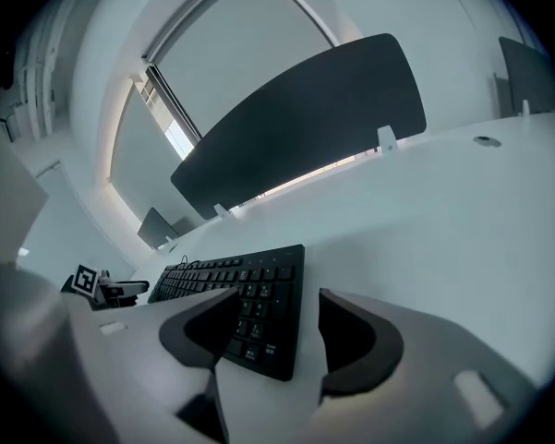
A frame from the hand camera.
Is the gap between the camera and pixel (279, 258) smaller than 23 centimeters?
Answer: Yes.
How far off is pixel (367, 243) from whoever took this picture? Answer in cm. Tell me briefly.
Answer: That's 12.9 centimeters.
Distance from the keyboard at pixel (263, 334) to pixel (247, 287)? Answer in cm. Tell me briefly.
Answer: Roughly 5.6 centimeters.
How far does the camera sit from pixel (371, 108)? Answer in cm. Tell me briefly.
Answer: Its depth is about 20.4 centimeters.
Which sits closer to the camera, the keyboard at pixel (263, 334) or pixel (375, 105), in this frame? Tell me briefly.
Answer: The keyboard at pixel (263, 334).
Farther one, pixel (330, 215) or pixel (354, 274)? Tell me briefly.
Answer: The farther one is pixel (330, 215).
